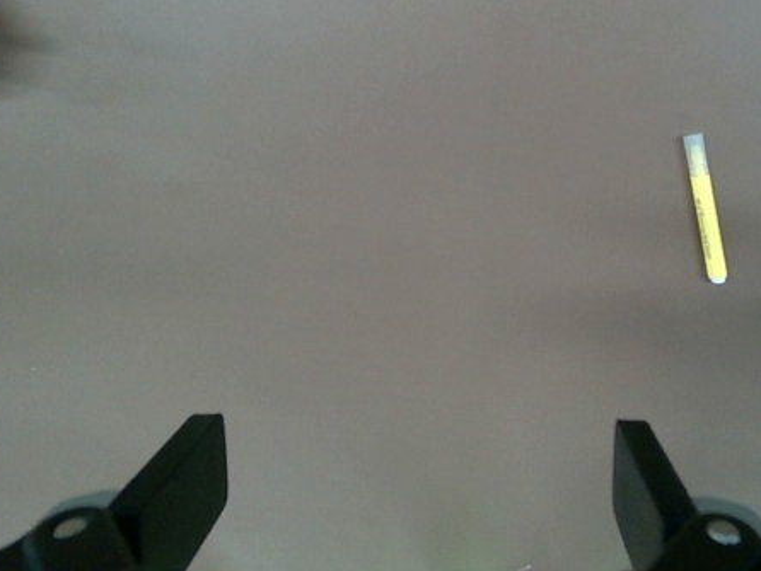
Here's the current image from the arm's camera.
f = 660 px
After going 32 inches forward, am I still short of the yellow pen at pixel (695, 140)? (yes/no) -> No
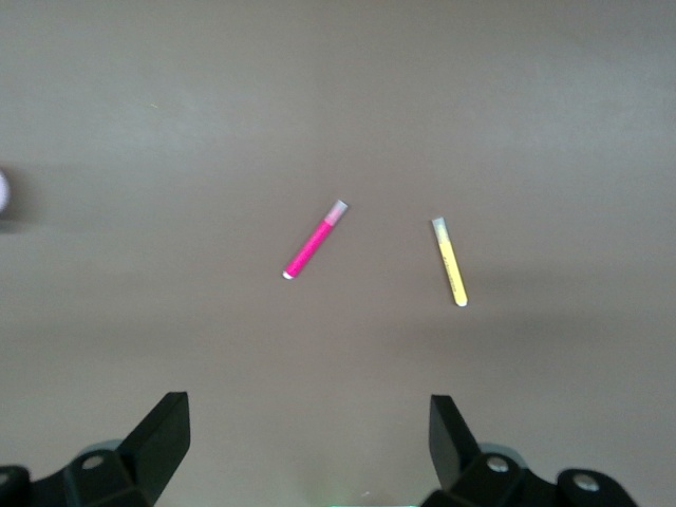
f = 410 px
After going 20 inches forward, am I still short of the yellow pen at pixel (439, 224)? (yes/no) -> No
